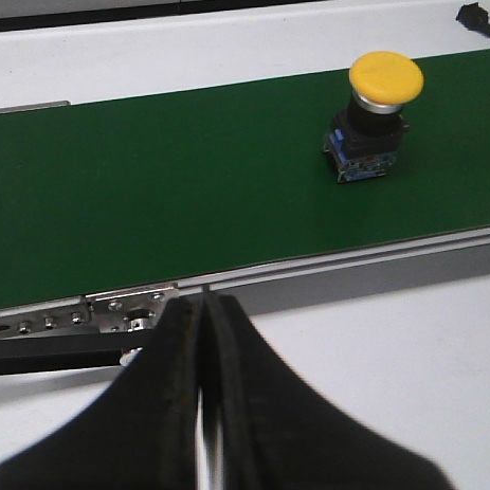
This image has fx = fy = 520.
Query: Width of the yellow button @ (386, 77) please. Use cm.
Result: about 3.8 cm
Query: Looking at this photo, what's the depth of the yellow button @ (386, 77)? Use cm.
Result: about 28.1 cm
